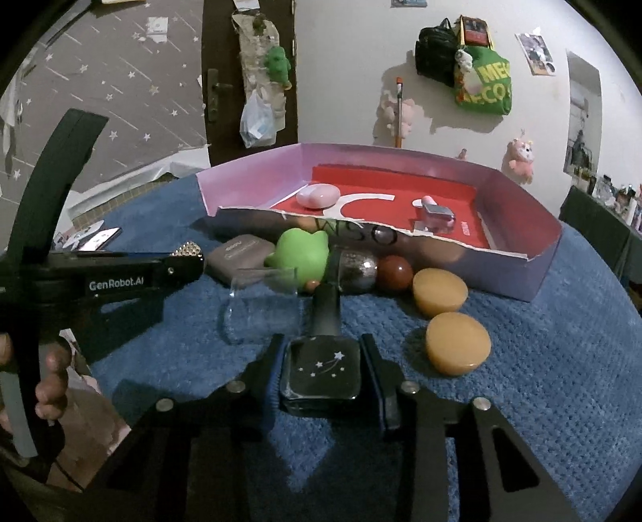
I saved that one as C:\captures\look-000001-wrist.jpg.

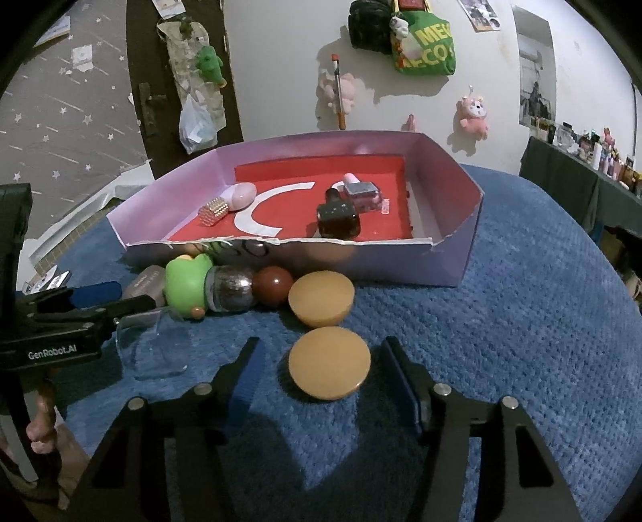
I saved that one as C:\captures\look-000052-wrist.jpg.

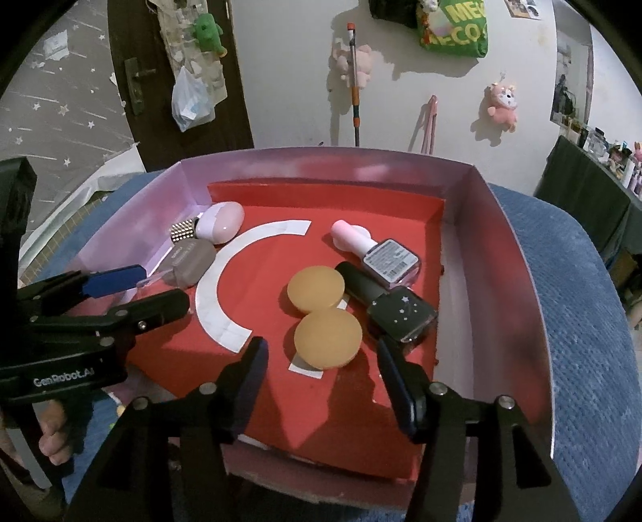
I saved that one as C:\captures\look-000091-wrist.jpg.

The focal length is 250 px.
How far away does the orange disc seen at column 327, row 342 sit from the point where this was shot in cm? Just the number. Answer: 13.1
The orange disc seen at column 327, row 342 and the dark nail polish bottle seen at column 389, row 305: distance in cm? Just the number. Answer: 4.2
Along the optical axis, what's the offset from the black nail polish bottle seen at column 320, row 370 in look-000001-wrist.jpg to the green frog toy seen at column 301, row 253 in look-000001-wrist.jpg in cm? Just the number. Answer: 5.7
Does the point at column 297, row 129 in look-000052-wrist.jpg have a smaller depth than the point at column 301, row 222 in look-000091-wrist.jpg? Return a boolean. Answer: false
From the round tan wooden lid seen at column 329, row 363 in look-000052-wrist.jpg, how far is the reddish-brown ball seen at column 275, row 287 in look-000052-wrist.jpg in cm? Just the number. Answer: 6.0
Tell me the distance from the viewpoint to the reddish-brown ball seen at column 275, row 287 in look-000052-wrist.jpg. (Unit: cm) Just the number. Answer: 14.6
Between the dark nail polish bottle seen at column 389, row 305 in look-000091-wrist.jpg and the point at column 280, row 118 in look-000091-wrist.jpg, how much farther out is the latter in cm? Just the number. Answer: 107.9
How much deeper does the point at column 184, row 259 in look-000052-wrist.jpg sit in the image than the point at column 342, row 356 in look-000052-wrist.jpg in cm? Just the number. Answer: 4.5
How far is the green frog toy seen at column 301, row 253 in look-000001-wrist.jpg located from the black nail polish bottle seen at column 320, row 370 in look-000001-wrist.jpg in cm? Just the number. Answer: 8.0
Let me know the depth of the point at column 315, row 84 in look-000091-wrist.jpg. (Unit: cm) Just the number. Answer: 100.9
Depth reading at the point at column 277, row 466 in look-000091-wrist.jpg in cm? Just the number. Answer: 8.8
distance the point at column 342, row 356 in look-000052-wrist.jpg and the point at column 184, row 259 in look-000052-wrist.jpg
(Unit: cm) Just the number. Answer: 12.4
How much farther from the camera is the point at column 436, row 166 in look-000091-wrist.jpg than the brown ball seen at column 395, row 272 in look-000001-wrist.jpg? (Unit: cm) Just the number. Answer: 2.5
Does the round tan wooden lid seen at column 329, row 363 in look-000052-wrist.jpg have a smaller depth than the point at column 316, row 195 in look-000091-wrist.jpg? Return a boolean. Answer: true
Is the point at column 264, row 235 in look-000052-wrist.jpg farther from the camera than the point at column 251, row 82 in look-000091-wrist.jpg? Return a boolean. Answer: false
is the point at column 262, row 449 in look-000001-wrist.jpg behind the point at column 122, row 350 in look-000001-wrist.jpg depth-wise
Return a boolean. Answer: false
